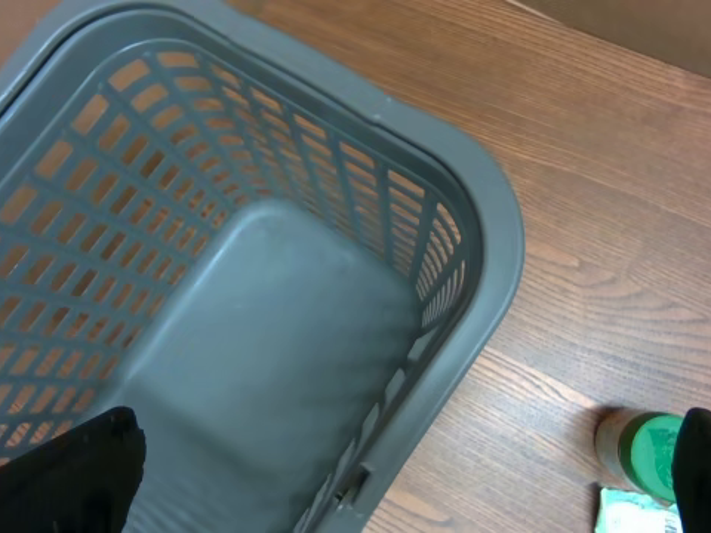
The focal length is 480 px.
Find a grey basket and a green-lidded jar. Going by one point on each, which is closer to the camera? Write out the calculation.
Grey basket: at (217, 242), depth ≈ 50.4 cm
Green-lidded jar: at (636, 438), depth ≈ 37.6 cm
Depths: 37.6 < 50.4
Answer: green-lidded jar
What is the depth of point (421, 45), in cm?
57.4
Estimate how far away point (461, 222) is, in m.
0.249
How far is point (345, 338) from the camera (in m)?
0.477
